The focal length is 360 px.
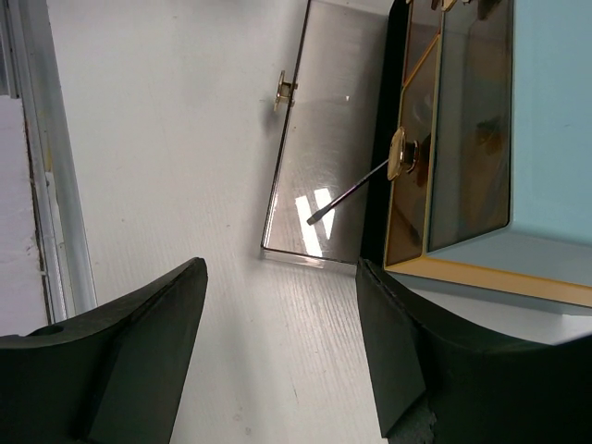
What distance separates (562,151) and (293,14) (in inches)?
14.58

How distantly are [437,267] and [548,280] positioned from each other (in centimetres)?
7.1

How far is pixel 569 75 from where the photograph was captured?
0.163 m

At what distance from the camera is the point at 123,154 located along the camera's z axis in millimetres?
368

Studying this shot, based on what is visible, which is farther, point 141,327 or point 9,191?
point 9,191

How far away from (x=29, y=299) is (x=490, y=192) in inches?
14.73

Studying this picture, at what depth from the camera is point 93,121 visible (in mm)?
372

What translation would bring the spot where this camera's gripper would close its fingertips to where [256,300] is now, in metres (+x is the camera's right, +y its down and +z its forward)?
(-0.032, 0.054, 0.200)

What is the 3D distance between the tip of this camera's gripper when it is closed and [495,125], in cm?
11.9

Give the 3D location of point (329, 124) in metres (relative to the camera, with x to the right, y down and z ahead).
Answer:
(0.037, -0.114, 0.401)

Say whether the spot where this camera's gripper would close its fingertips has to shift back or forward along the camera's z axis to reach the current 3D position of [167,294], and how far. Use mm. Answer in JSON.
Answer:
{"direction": "back", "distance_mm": 44}

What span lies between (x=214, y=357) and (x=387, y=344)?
267mm

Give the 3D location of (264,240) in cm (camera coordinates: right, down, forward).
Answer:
(-3.2, 1.4, 36.3)

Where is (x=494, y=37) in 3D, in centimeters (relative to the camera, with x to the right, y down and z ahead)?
(9.8, -9.4, 17.8)

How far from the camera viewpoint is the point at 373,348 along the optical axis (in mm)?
120

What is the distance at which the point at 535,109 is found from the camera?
0.513 ft

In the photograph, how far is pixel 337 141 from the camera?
39.7 centimetres

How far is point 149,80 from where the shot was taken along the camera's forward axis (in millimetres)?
389

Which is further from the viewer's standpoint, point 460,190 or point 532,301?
point 532,301

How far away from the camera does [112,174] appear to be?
36.2cm

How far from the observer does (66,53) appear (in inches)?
15.20

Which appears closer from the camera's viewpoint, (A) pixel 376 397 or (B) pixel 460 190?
(A) pixel 376 397

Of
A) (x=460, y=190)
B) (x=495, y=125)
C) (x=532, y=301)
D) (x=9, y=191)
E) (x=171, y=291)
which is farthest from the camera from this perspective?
(x=532, y=301)

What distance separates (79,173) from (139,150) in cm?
6.2

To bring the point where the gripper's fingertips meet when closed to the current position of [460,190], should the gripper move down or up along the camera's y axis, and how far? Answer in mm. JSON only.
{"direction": "up", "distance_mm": 36}

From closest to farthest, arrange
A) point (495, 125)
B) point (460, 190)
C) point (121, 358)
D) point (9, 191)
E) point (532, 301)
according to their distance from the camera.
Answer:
point (121, 358) < point (495, 125) < point (460, 190) < point (9, 191) < point (532, 301)

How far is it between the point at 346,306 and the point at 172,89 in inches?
11.57
